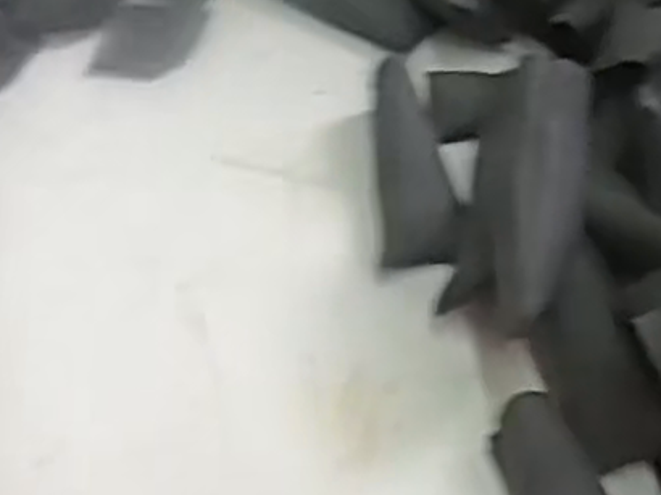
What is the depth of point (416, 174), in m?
0.524
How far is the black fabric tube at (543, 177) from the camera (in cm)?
44.4
